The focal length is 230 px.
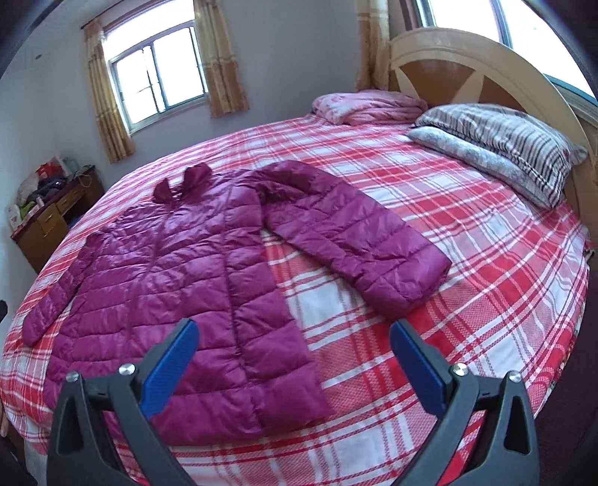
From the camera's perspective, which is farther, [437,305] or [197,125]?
[197,125]

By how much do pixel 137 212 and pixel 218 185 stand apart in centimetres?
23.1

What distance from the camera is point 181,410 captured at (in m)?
0.158

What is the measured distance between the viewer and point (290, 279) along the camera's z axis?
0.867ft

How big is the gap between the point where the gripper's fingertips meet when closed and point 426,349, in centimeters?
7.5

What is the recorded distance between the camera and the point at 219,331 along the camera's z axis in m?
0.213

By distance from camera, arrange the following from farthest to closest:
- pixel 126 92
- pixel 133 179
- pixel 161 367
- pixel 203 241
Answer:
1. pixel 126 92
2. pixel 133 179
3. pixel 203 241
4. pixel 161 367

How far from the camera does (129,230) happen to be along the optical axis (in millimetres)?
415

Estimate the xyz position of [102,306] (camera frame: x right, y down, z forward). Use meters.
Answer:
(-0.289, 0.077, 0.256)

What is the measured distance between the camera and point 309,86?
1.764 m

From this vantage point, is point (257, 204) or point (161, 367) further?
point (257, 204)

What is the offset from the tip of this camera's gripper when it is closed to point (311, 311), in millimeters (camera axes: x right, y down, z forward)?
(19, 20, 101)

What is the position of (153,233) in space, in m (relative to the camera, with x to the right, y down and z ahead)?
(-0.266, -0.043, 0.385)

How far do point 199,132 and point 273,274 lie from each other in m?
2.198

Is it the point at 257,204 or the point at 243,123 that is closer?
the point at 257,204

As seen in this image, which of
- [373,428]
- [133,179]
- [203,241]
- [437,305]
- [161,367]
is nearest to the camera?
[161,367]

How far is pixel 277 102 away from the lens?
1.831 m

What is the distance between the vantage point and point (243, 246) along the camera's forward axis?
11.98 inches

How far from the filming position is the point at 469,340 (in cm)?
15.5

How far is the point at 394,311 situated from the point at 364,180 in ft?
1.021

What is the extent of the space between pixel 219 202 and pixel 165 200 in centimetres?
22.1

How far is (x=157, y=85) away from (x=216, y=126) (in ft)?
2.791

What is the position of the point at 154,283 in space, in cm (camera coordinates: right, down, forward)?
(-18.9, 3.9, 27.5)

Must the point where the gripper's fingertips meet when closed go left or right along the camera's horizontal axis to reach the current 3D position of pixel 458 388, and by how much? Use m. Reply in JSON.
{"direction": "right", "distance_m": 0.056}

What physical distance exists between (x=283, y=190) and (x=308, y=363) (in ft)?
0.953

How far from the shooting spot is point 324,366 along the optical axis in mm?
191

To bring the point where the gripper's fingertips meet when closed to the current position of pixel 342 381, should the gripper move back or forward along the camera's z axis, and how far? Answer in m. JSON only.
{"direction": "forward", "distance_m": 0.050}
